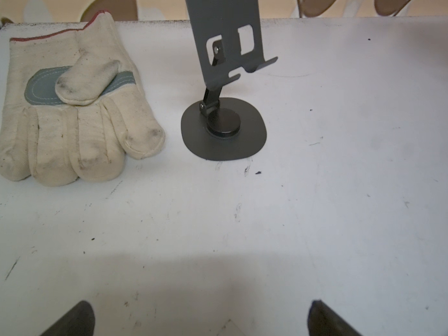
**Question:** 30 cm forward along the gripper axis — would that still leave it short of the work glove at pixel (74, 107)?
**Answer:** Nope.

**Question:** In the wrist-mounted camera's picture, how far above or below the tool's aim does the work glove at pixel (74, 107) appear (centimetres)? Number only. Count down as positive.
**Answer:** -6.1

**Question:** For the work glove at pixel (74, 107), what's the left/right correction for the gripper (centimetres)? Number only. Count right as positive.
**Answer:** -11.9

